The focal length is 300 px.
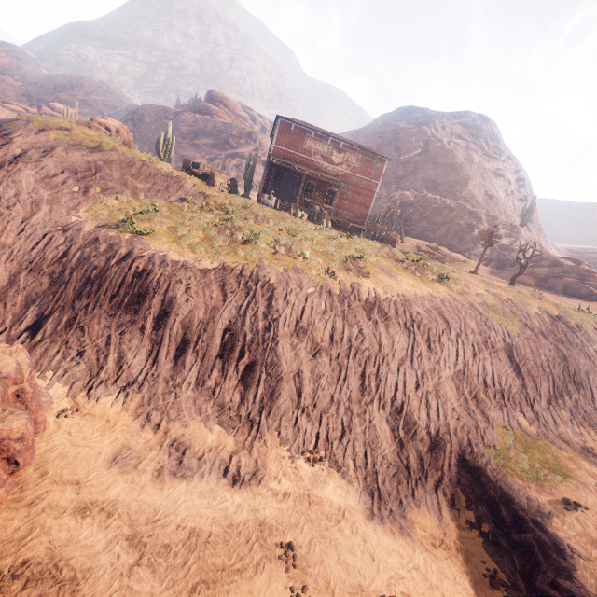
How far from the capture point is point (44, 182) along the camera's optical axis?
13.1 meters

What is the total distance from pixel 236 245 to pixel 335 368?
23.1 ft

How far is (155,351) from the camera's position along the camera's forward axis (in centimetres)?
1052

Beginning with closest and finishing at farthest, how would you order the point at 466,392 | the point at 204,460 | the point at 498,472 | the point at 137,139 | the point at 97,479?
1. the point at 97,479
2. the point at 204,460
3. the point at 498,472
4. the point at 466,392
5. the point at 137,139

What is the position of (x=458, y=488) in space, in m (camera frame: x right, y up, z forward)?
(5.27, -6.25, 9.83)

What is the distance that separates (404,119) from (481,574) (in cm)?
7338

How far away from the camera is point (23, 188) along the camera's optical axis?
40.9 feet

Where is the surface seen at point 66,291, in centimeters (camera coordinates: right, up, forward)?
(-854, 26, 1099)

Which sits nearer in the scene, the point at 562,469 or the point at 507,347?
the point at 562,469

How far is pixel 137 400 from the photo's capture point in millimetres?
9703

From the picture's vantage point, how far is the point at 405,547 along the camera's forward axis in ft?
26.2

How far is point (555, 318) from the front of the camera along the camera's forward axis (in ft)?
51.6

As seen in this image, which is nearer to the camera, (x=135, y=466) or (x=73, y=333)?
(x=135, y=466)

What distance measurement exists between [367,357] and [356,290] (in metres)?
3.03

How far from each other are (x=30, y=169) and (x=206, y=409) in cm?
1299

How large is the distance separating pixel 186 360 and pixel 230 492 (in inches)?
177

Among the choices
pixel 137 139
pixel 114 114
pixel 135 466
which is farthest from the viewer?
pixel 114 114

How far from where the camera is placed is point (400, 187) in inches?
1940

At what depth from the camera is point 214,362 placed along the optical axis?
35.0 feet

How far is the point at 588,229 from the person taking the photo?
76.4 meters

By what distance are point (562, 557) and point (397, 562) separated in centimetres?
420

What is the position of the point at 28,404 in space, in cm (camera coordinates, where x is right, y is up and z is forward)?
(-686, -269, 758)

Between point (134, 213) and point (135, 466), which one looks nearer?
point (135, 466)
